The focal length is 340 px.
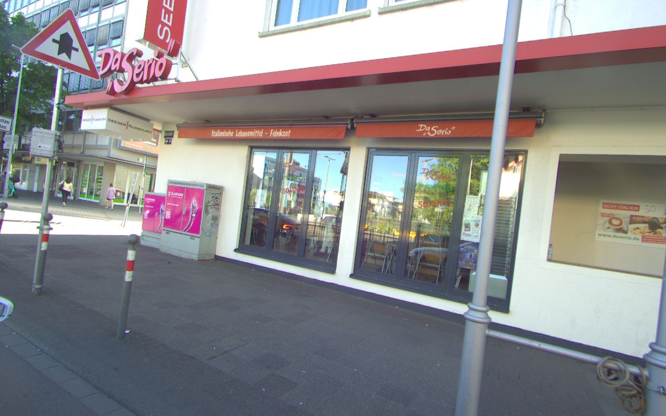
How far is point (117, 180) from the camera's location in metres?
28.4

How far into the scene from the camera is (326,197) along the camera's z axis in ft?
60.4

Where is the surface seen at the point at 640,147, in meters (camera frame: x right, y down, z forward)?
(4.03, -0.88, 4.50)

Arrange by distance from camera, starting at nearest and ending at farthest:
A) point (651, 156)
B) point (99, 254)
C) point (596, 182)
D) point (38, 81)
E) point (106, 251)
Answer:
1. point (651, 156)
2. point (596, 182)
3. point (99, 254)
4. point (106, 251)
5. point (38, 81)

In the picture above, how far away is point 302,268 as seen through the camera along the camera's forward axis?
699 centimetres

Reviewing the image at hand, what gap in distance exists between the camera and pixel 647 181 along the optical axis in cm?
601

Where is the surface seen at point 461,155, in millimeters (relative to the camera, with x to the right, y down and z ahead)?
(2104, -995, 5677)

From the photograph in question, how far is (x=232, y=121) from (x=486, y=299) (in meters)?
6.60

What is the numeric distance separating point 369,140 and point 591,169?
417 cm

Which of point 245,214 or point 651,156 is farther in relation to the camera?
point 245,214

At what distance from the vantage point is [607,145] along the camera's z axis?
184 inches

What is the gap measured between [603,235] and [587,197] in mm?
708

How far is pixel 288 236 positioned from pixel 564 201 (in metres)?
7.96

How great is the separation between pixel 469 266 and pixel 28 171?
39.2m

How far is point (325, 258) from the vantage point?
834 cm

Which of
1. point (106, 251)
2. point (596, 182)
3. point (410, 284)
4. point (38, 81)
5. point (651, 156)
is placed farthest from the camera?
point (38, 81)

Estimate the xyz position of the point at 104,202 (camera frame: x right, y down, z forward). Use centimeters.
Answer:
(-1499, -90, 2235)

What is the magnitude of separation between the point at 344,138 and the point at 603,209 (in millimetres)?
4909

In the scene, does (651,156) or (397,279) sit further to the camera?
(397,279)

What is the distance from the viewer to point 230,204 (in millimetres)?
8057

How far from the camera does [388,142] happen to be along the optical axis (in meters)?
6.20

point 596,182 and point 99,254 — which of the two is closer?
point 596,182

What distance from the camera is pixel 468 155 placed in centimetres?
560
